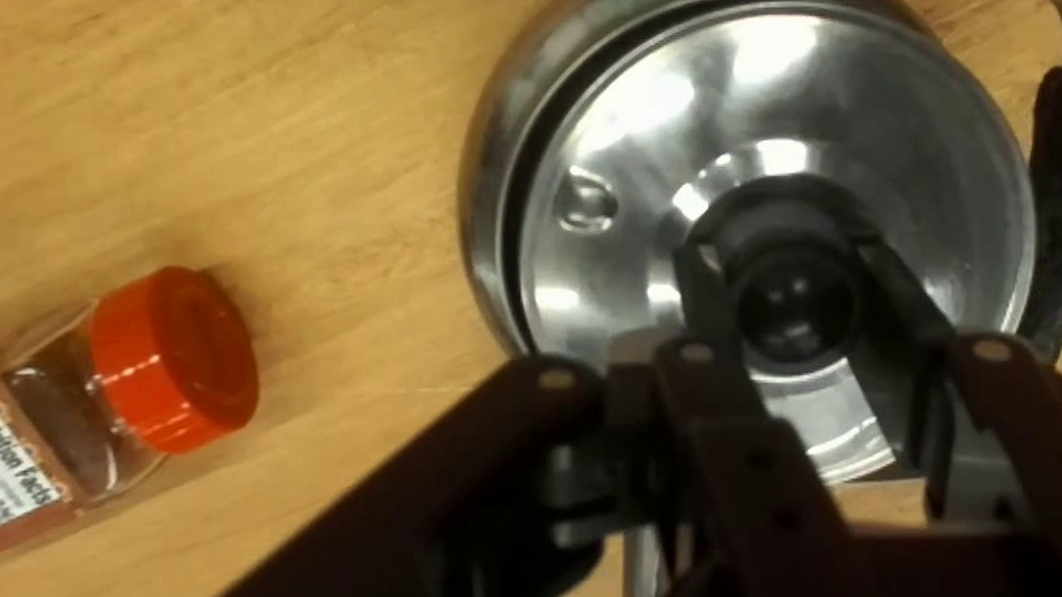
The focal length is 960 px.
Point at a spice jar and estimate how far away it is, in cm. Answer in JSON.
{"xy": [15, 434], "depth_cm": 21.4}
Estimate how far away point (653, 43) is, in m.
0.165
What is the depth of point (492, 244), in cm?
17.9
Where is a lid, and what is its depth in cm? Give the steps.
Pixel: (167, 329)
Opposite edges: (138, 279), (212, 439)
Apparent span = √((212 - 138)² + (439 - 279)²) = 176 px
Actual span ≈ 4.1 cm
Depth = focal length × actual span / apparent span = 960 × 4.1 / 176 = 22.4 cm
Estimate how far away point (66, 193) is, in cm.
24.3
